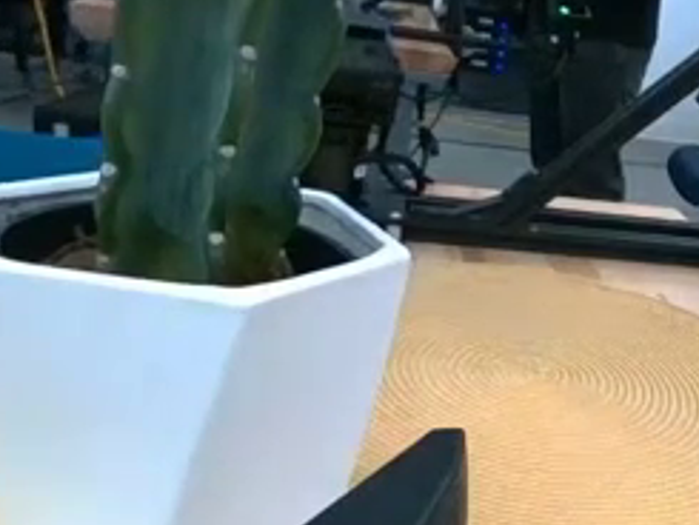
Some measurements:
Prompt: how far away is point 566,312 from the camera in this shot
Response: Roughly 26.2 inches.

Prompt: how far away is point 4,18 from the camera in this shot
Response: Roughly 159.8 inches.

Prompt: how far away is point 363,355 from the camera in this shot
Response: Roughly 11.9 inches.

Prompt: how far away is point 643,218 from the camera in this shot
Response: Roughly 32.0 inches.

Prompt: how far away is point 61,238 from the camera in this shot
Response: Roughly 12.9 inches.

